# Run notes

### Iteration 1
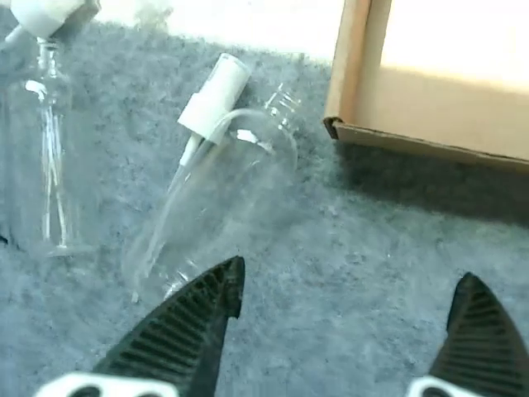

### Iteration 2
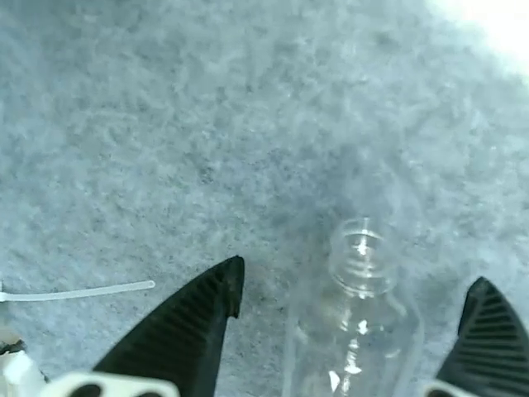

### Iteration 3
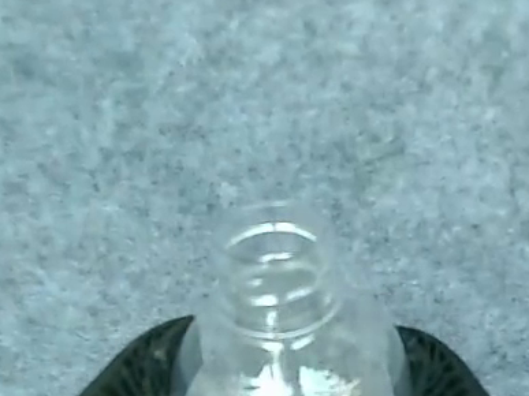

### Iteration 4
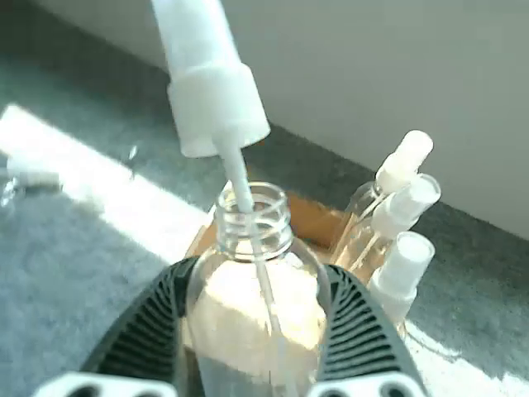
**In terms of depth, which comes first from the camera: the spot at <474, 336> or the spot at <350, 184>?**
The spot at <474, 336>

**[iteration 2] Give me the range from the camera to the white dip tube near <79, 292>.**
17.3 centimetres

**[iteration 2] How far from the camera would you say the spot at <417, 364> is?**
14.5 centimetres

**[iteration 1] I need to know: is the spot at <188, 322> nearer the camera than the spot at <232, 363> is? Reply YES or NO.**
YES

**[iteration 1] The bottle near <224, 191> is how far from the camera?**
19.5 centimetres

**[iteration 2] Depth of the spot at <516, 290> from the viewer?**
12.2 centimetres

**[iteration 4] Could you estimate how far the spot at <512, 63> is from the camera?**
33.9 centimetres

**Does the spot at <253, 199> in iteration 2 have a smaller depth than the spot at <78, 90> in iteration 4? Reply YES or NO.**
YES

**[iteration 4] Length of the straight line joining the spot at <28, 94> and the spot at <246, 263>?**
42.9 centimetres

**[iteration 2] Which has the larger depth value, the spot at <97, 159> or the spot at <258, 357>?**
The spot at <258, 357>

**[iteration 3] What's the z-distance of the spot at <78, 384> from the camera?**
15.7 centimetres

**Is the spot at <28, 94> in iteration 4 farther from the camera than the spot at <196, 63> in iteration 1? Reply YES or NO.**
YES

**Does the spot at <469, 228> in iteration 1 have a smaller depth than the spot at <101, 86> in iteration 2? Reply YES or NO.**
NO

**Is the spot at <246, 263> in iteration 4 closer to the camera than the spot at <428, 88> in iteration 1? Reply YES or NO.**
YES

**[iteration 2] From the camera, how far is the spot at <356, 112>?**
10.6 centimetres

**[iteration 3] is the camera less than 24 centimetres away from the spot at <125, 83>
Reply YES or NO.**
YES

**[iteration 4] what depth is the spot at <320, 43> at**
41.8 centimetres

